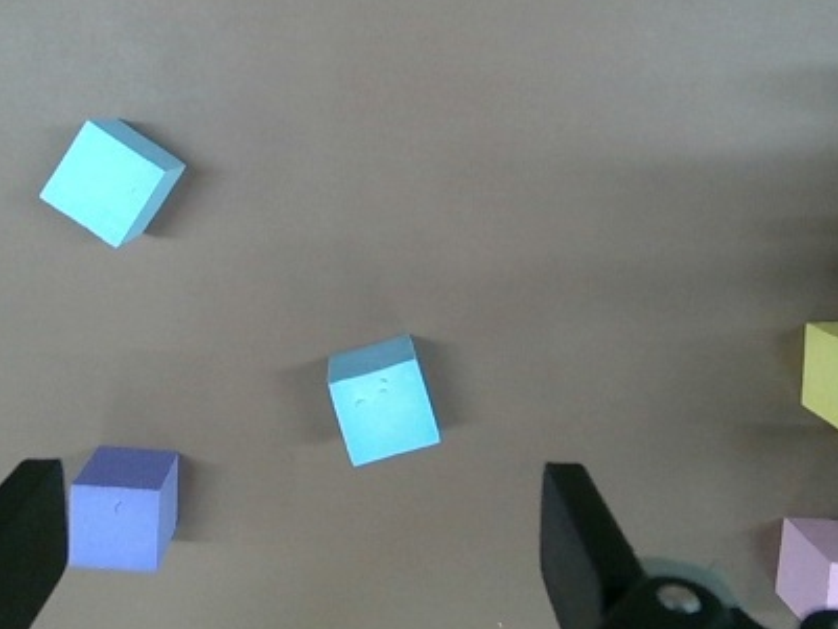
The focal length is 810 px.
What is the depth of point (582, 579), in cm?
12.2
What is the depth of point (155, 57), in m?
0.562
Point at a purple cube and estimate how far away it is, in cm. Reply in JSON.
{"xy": [126, 487], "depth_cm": 54.1}
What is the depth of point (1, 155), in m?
0.571
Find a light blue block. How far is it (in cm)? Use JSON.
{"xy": [377, 387], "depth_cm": 52.8}
